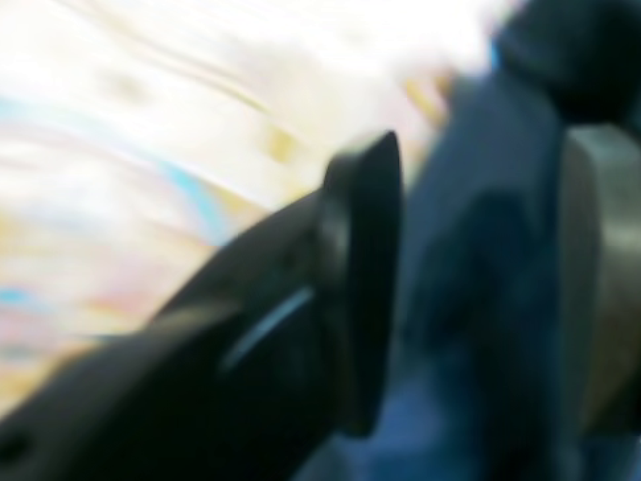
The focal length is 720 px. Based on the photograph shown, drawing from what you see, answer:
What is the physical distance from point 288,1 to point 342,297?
0.105 meters

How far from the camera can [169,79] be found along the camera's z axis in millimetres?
168

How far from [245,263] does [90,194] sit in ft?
0.258

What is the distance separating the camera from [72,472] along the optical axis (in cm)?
6.4

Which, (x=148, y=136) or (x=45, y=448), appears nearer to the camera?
(x=45, y=448)

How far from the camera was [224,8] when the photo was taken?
0.172 m

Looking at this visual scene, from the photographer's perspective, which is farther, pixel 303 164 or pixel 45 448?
pixel 303 164

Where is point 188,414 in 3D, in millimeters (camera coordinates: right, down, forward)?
(-12, 17, 75)

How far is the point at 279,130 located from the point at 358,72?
0.080 ft

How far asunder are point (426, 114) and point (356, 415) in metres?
0.093

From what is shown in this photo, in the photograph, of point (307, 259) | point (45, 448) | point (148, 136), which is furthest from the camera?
point (148, 136)

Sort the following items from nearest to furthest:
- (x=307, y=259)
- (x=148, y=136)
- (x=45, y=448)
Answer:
1. (x=45, y=448)
2. (x=307, y=259)
3. (x=148, y=136)

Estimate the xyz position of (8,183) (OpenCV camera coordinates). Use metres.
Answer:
(-0.059, -0.012, 0.160)

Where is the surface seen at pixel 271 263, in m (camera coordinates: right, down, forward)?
(-0.005, 0.003, 0.093)

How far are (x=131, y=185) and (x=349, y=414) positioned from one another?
0.083 meters

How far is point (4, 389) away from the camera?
0.155 m

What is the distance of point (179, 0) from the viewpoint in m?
0.170

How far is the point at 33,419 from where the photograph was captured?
72mm

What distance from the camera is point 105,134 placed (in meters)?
0.164

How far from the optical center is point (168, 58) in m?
0.169

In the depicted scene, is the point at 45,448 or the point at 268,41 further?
the point at 268,41

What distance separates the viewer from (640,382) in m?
0.085

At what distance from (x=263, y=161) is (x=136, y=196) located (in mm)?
27
